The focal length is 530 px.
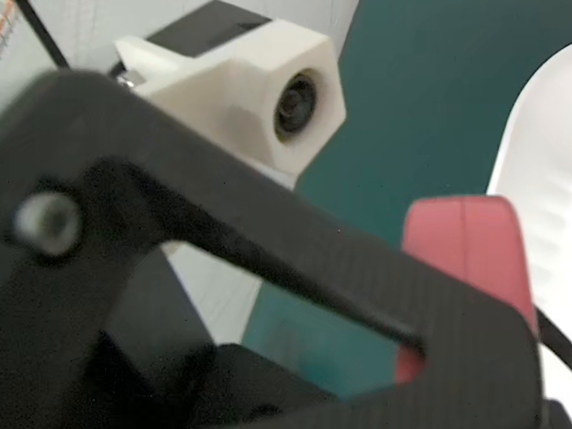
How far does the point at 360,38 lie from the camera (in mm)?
677

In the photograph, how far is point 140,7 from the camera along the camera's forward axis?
0.670 m

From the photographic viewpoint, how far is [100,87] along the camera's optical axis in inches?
3.12

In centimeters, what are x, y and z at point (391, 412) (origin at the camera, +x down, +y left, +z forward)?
(2.1, -1.3, 6.4)

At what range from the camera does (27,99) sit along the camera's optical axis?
7.8cm

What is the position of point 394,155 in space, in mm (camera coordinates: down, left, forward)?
(-54, -107, 515)

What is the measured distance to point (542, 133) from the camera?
0.280 m

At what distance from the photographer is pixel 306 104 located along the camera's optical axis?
0.154 metres

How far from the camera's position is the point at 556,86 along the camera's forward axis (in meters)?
0.271

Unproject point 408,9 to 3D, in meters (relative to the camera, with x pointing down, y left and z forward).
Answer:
(-0.219, -0.138, 0.577)

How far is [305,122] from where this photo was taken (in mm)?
155

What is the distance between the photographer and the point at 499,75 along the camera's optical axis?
40.1 centimetres

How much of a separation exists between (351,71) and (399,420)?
64.3 cm
